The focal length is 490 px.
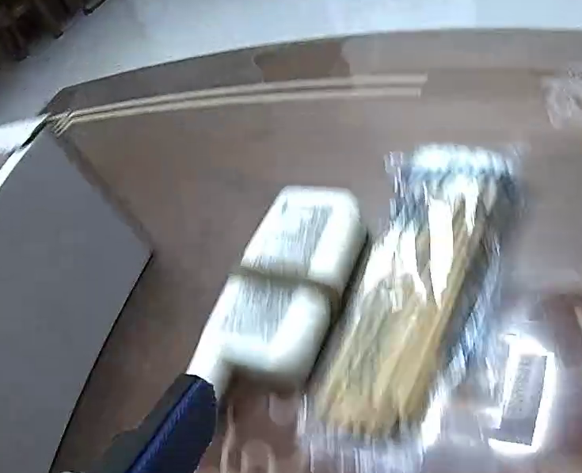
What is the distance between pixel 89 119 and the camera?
471 mm

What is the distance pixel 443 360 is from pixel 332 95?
0.195 meters

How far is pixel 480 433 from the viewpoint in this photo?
0.146 m

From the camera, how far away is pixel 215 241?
260mm

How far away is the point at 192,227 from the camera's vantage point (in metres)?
0.275

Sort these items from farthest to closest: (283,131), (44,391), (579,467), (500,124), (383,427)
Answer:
1. (283,131)
2. (500,124)
3. (44,391)
4. (383,427)
5. (579,467)

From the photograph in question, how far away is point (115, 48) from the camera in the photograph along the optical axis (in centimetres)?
258.3

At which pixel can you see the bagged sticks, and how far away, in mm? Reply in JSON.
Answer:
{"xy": [419, 301], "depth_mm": 175}

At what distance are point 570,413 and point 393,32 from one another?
28.6 centimetres

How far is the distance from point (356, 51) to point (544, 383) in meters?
0.265

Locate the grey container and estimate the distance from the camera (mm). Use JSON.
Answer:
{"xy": [7, 333], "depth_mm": 176}

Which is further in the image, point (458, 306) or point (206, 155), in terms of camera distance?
point (206, 155)

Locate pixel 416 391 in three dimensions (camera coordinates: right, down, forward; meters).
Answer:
(0.042, 0.055, 0.161)

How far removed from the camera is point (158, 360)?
0.742 ft

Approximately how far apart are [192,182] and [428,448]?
0.710 ft

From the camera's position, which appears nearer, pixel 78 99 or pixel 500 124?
pixel 500 124

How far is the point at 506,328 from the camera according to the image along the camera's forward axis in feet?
0.542

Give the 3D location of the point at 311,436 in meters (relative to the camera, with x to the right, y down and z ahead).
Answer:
(0.005, 0.074, 0.172)

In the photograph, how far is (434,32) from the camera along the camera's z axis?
0.311m

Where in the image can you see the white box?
(284, 285)
